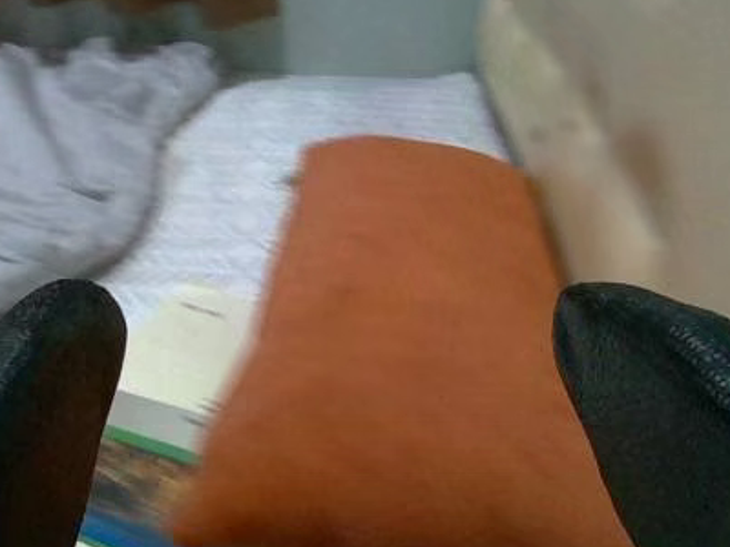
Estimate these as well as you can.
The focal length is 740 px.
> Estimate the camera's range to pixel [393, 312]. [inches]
18.3 in
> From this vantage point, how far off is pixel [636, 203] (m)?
0.494 m
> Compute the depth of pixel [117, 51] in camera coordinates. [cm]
116.3 cm
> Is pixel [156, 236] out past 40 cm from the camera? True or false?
true
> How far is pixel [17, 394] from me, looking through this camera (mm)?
67 mm
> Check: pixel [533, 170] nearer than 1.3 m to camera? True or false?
true
